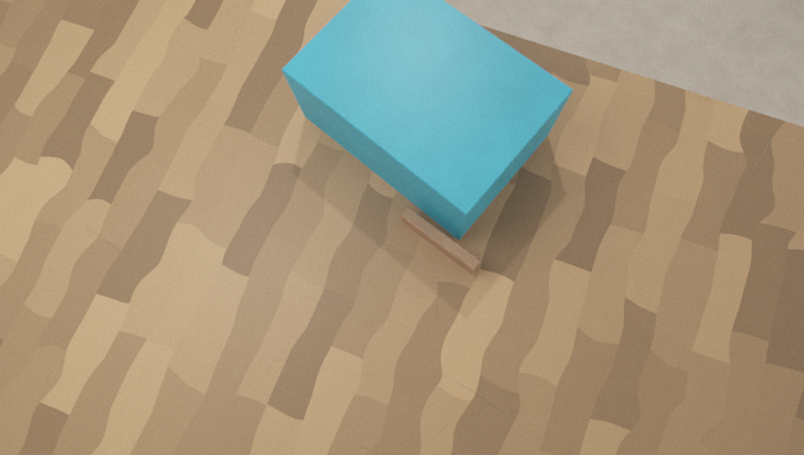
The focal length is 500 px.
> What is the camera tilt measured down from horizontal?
75 deg
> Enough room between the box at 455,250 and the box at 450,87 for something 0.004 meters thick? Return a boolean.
True
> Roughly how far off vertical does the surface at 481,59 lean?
90 deg
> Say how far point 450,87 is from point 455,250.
0.137 meters
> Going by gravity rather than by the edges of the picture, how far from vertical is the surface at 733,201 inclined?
90 deg
